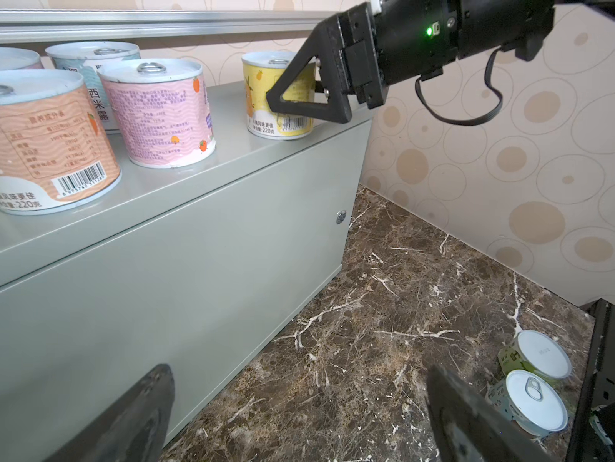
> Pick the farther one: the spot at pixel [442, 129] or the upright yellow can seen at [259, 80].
The spot at pixel [442, 129]
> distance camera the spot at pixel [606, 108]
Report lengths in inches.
Roughly 19.7 inches
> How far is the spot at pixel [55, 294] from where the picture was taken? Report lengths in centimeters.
Roughly 16.6 centimeters
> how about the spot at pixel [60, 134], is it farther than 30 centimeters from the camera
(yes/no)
No
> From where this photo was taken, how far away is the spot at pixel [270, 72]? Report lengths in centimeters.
Roughly 23.0 centimeters
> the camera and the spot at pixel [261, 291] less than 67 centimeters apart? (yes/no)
Yes
